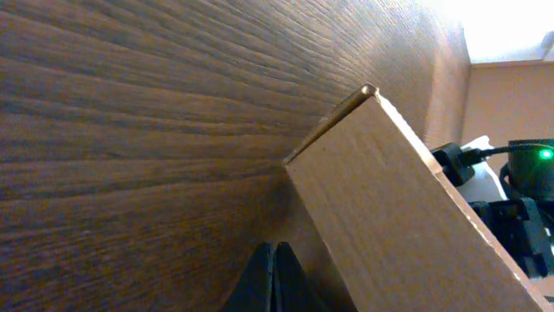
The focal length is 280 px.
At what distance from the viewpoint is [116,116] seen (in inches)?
2.50

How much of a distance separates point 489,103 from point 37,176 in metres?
0.97

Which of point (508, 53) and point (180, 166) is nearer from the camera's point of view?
point (180, 166)

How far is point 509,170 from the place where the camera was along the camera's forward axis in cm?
31.3

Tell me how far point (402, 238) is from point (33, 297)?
0.273 ft

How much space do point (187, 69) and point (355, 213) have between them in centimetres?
6.2

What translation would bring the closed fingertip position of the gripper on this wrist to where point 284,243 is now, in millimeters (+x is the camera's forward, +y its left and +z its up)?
(-6, -3, 6)

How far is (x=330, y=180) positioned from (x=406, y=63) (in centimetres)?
20.6

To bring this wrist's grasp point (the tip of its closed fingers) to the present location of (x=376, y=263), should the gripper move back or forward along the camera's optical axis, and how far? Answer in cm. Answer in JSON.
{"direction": "back", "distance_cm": 2.0}

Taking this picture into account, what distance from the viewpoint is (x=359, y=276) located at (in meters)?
0.08

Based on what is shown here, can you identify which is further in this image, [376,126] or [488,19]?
[488,19]

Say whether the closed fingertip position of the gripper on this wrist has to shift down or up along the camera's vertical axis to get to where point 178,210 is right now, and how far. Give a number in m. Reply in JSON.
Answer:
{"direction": "up", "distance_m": 0.019}

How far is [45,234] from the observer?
55 mm

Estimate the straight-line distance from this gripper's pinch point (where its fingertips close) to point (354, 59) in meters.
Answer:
0.12

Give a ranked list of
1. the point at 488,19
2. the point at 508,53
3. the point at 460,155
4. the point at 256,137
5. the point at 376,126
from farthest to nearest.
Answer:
the point at 508,53 > the point at 488,19 > the point at 460,155 > the point at 256,137 > the point at 376,126

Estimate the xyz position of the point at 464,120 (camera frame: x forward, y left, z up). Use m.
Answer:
(0.801, -0.535, 0.105)

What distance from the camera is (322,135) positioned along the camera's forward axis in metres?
0.09

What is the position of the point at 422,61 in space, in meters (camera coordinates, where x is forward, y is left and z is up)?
(0.296, -0.153, 0.100)

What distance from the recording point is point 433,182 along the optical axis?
0.07 meters

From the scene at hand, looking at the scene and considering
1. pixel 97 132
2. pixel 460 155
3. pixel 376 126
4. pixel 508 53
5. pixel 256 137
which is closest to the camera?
pixel 97 132

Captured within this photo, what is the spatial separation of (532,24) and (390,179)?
0.66 meters

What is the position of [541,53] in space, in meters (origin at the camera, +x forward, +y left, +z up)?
(0.638, -0.602, 0.236)

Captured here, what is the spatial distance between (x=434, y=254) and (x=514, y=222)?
0.850 ft

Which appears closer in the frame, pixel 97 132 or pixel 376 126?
pixel 97 132

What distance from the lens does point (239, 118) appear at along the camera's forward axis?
0.09m

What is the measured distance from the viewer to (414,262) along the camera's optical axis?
71 mm

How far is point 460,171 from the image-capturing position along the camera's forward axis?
28.6 cm
